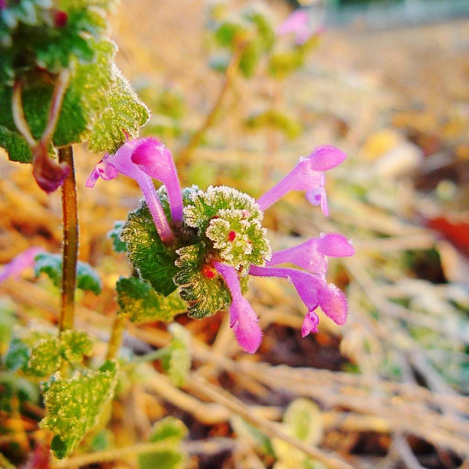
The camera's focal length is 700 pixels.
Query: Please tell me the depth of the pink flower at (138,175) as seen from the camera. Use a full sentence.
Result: The z-distance from the camera to the pink flower at (138,175) is 0.089 meters.
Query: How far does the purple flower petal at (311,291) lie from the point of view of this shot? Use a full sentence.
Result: From the look of it, the purple flower petal at (311,291) is 0.087 meters from the camera.
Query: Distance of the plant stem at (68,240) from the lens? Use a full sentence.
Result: The z-distance from the camera to the plant stem at (68,240) is 0.091 meters.
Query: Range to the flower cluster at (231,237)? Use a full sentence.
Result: The distance from the camera to the flower cluster at (231,237) is 0.084 meters.
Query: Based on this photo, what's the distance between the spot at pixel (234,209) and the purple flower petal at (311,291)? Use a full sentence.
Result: The actual distance between the spot at pixel (234,209) and the purple flower petal at (311,291) is close to 0.014 meters.
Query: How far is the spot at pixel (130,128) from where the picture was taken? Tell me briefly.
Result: The depth of the spot at pixel (130,128) is 0.082 meters.
